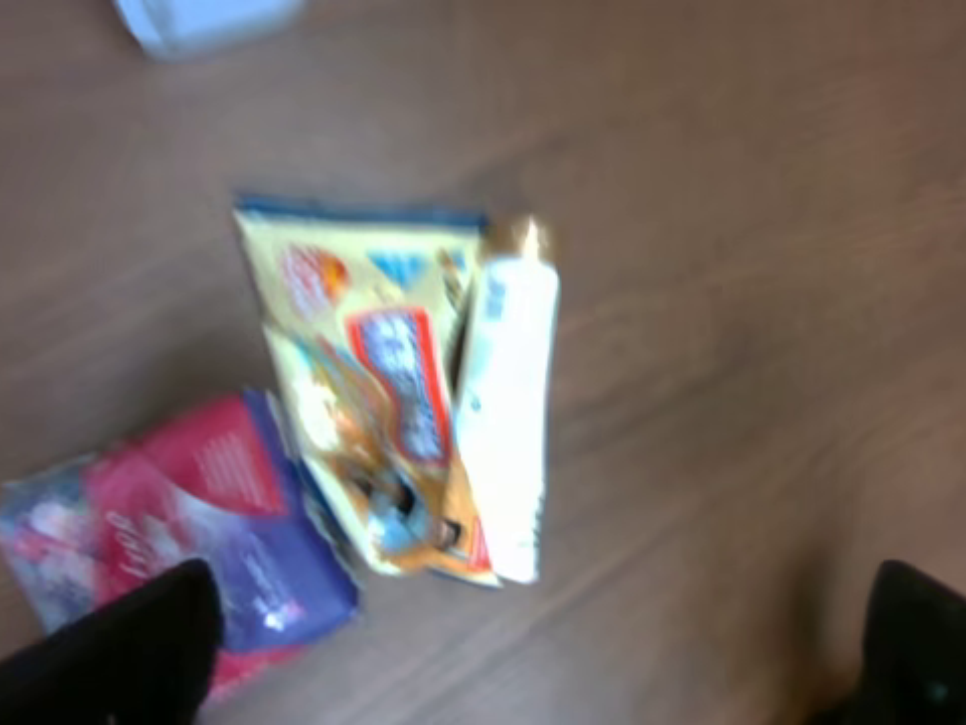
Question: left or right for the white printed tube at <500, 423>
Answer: left

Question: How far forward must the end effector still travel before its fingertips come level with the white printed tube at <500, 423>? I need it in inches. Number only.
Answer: 9.9

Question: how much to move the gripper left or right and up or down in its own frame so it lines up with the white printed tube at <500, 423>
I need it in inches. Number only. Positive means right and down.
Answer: [-0.7, 4.9]

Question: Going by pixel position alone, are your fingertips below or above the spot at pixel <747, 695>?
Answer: above

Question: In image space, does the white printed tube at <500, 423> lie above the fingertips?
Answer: yes

